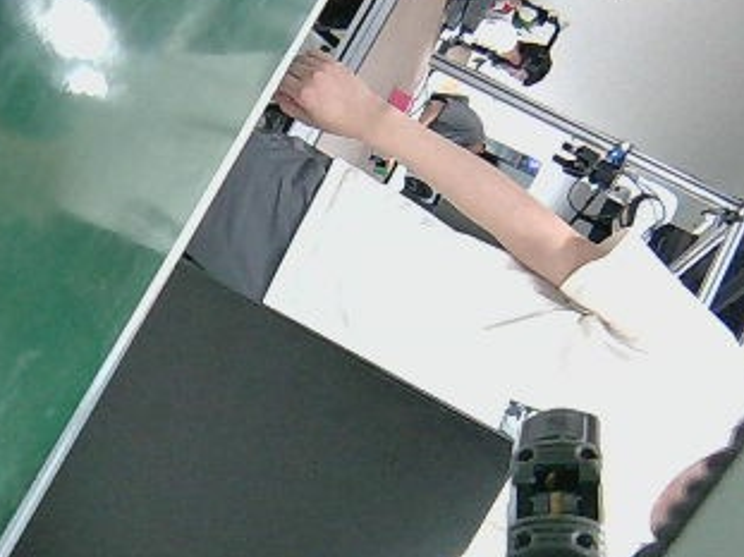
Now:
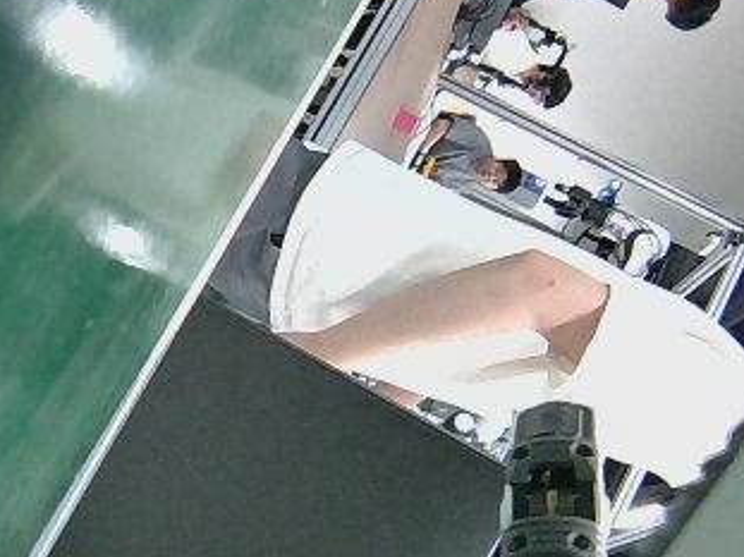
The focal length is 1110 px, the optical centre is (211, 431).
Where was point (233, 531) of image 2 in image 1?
[224, 505]
